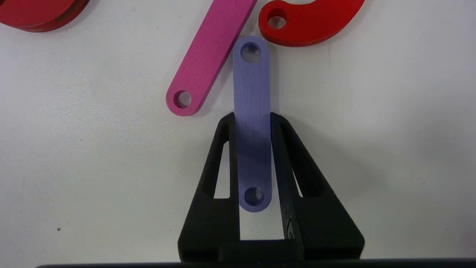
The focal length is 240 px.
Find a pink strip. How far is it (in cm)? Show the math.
Location: (228, 11)
Opposite edges: (191, 43), (224, 61)
Size in pixels = sqrt((224 - 191)**2 + (61 - 43)**2) = 38 px
Actual size ~ 1.9 cm
Distance = focal length * actual size / size in pixels = 240 * 1.9 / 38 = 12.0 cm
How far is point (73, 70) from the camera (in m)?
0.131
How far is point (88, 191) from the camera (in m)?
0.133
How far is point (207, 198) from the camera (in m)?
0.080
